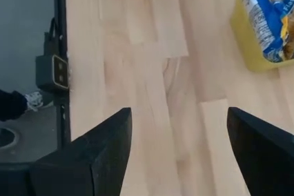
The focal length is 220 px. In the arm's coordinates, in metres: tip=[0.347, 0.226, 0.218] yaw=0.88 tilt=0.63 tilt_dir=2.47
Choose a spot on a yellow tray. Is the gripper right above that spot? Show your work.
Yellow tray: pixel (250, 48)
Going straight down, the gripper lands at: (170, 132)
Error right in the picture ≈ 0.118 m
Error up in the picture ≈ 0.120 m
Picture right, in the arm's axes = (cos(yaw), sin(yaw)) = (cos(0.88), sin(0.88)) = (0.637, 0.771)
Picture up, in the arm's axes = (-sin(yaw), cos(yaw)) = (-0.771, 0.637)
Move = error right × picture right + error up × picture up = 0.118 × (0.637, 0.771) + 0.120 × (-0.771, 0.637) = (-0.017, 0.167) m
New position = tip + move = (0.347, 0.226) + (-0.017, 0.167) = (0.330, 0.393) m
Distance to move = √((-0.017)² + 0.167²) = 0.168 m
Lined up (within 0.02 m)? 0.168 ≥ 0.02, so no
